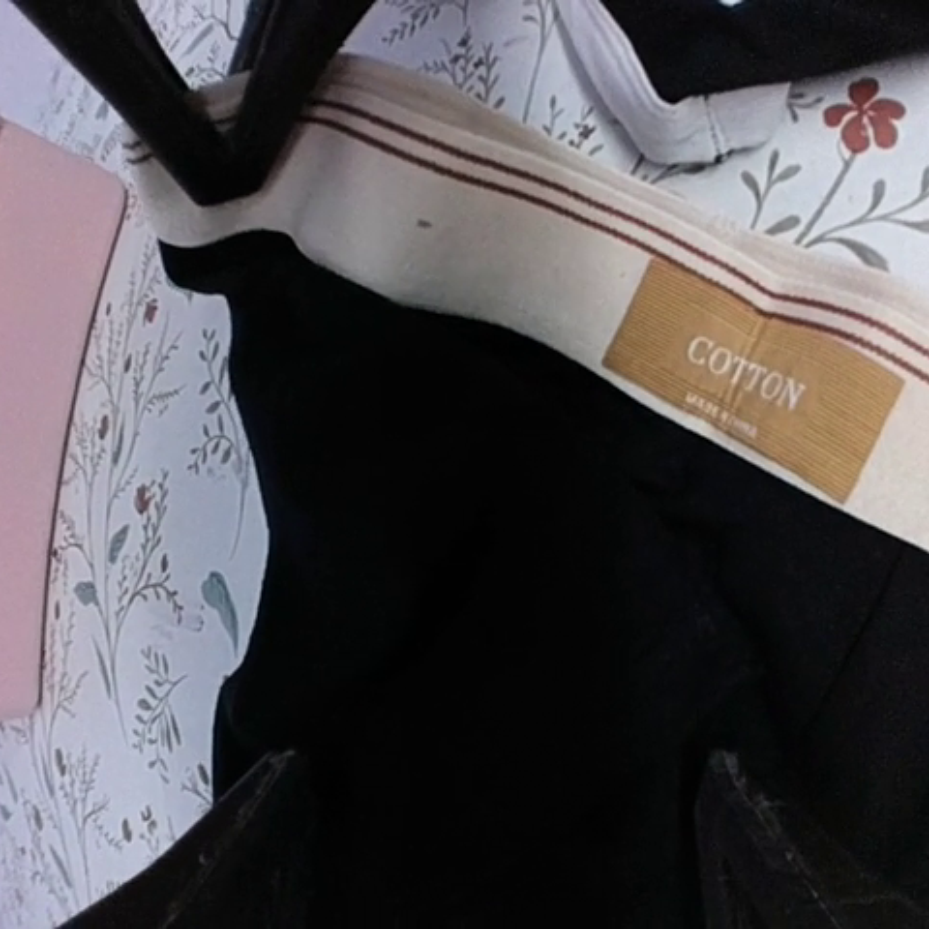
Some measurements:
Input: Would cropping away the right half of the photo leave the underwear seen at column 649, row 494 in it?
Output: no
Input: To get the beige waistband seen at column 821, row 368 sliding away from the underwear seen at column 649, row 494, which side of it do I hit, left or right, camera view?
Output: left
